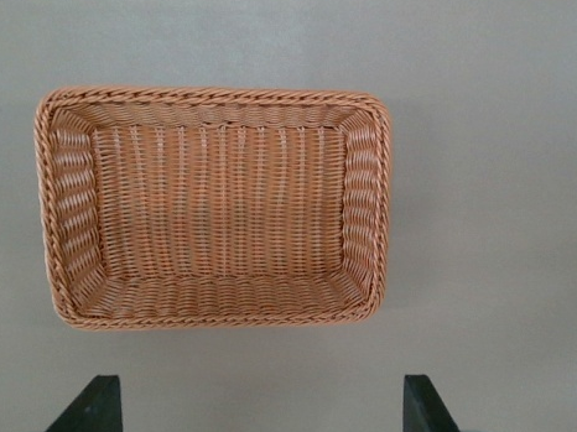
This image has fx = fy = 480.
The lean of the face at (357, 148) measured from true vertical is 25°.
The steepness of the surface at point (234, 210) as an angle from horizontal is 1°.
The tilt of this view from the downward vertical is 13°.
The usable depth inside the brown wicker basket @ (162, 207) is 57 millimeters.
